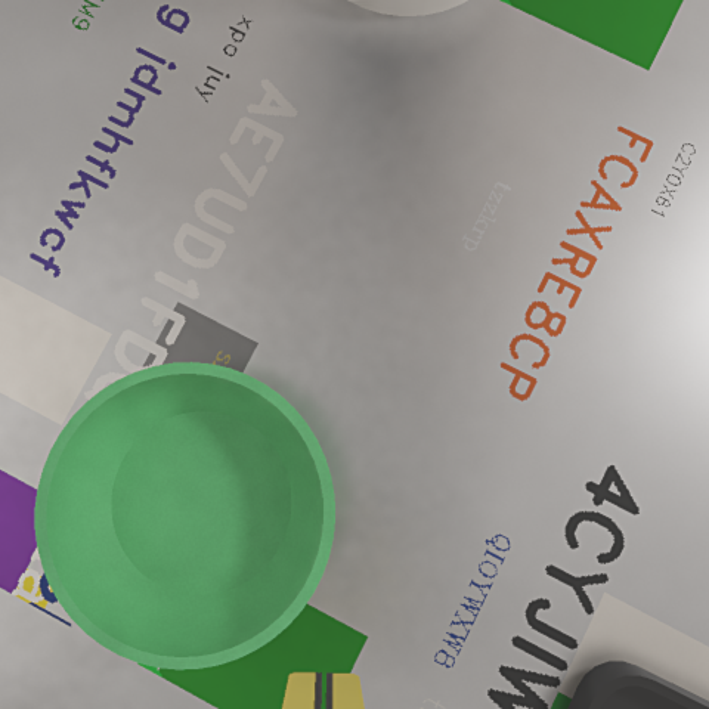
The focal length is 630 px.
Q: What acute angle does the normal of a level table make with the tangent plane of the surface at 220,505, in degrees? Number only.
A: 90
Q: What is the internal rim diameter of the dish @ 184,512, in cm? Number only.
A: 8.8
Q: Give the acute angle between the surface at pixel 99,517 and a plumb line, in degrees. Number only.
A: 42
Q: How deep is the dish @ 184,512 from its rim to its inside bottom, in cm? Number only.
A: 2.4
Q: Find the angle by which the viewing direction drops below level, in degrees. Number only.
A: 84
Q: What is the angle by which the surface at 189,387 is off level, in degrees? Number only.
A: 62
